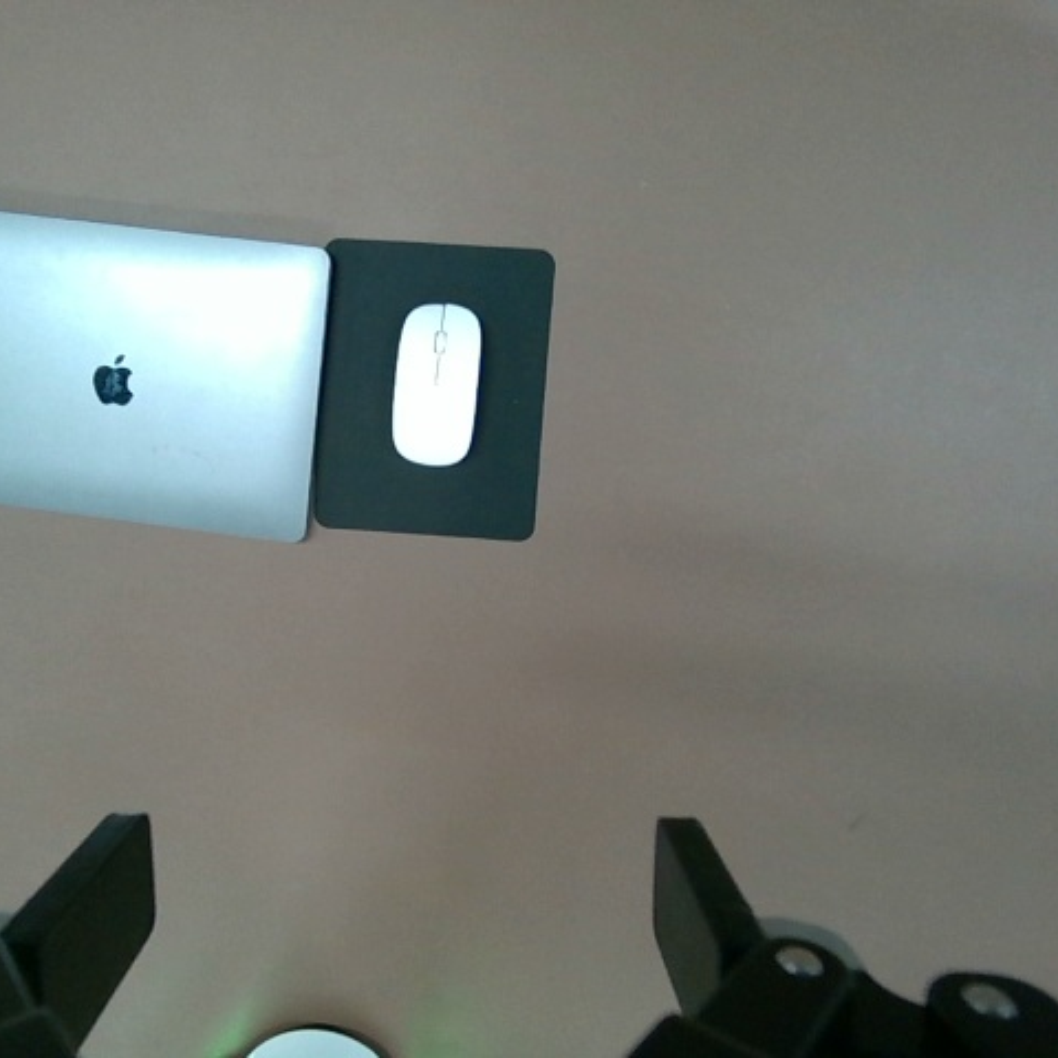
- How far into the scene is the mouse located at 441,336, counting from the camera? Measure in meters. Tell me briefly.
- The mouse located at 441,336 lies at roughly 0.606 m from the camera.
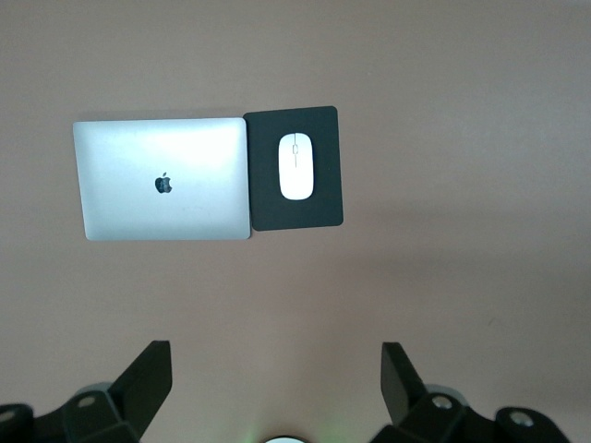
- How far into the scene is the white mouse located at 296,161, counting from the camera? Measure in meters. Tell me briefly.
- The white mouse located at 296,161 lies at roughly 0.620 m from the camera.
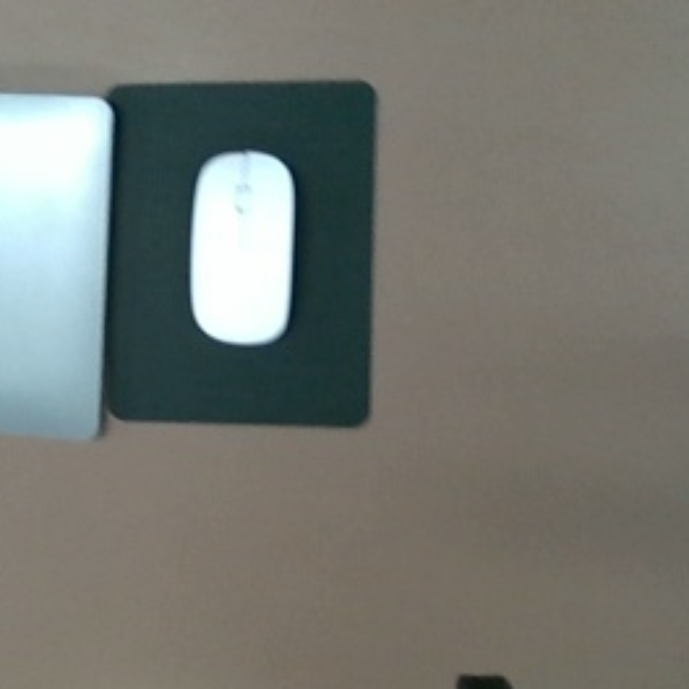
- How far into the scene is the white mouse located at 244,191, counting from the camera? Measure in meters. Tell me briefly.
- The white mouse located at 244,191 lies at roughly 0.605 m from the camera.
